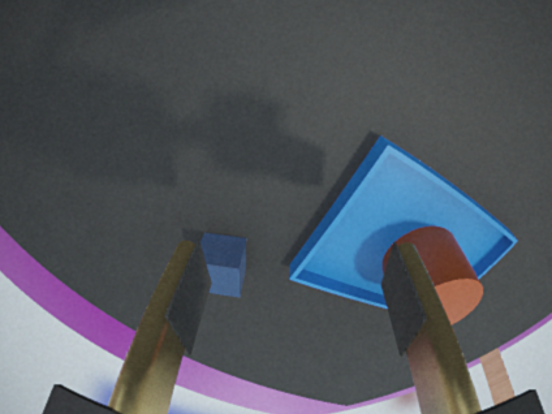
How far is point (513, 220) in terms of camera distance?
14.4 cm

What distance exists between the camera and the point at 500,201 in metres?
0.14

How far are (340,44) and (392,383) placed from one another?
1.550 feet

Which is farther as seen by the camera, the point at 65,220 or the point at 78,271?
the point at 78,271

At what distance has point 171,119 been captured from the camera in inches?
5.06

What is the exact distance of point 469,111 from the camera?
0.357 feet

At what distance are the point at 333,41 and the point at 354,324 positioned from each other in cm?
23.1

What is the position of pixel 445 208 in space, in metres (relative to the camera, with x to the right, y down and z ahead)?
(0.106, 0.001, 0.142)

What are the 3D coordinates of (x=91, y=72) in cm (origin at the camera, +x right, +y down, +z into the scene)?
(-10.7, -7.7, 11.3)

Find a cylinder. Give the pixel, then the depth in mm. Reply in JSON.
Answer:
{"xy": [445, 270], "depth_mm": 120}

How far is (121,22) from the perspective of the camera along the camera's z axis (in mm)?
98

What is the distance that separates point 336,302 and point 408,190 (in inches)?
4.54

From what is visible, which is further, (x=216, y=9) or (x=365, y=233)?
(x=365, y=233)

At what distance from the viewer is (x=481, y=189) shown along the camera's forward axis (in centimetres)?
13.4

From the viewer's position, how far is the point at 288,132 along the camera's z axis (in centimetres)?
12.9

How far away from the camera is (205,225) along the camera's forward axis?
0.17 m

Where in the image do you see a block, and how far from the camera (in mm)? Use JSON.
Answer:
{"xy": [225, 263], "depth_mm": 150}

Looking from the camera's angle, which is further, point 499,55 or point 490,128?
point 490,128

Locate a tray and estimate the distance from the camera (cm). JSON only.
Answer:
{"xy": [388, 220], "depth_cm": 15.1}

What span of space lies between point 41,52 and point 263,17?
0.486 feet
